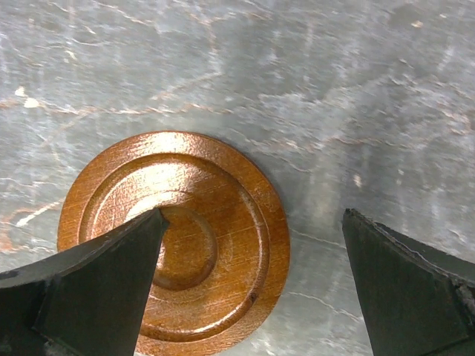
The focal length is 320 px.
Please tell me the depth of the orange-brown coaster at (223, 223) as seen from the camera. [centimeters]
approx. 15.4 centimeters
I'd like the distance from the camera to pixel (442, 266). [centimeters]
approx. 7.8 centimeters
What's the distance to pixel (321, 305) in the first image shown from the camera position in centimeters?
approx. 15.6 centimeters
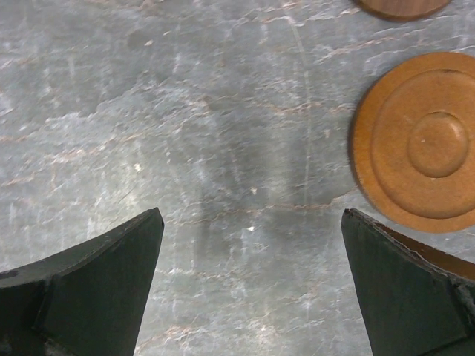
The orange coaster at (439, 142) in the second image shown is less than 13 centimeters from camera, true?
no
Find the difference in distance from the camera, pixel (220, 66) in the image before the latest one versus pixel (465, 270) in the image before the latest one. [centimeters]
approx. 7.6 centimeters
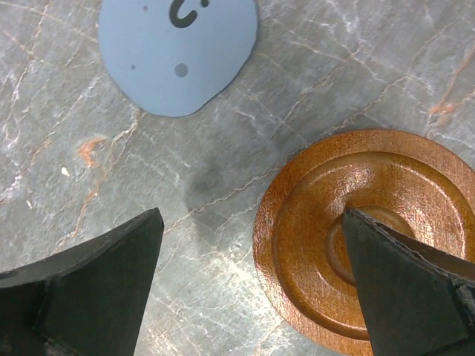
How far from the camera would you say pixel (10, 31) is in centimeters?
approx. 18.4 centimeters
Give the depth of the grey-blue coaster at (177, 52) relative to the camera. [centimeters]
approx. 16.1 centimeters
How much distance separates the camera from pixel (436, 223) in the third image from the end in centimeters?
approx. 14.6 centimeters
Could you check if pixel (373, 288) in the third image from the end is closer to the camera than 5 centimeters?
no
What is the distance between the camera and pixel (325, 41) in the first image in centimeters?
approx. 14.4 centimeters
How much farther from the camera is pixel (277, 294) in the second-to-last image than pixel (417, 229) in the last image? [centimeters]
6.3 centimeters
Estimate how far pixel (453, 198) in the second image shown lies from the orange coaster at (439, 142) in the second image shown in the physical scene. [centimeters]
approx. 3.6 centimeters
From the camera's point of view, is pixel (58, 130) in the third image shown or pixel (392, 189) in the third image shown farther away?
pixel (58, 130) in the third image shown
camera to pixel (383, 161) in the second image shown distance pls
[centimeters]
approx. 18.9 centimeters
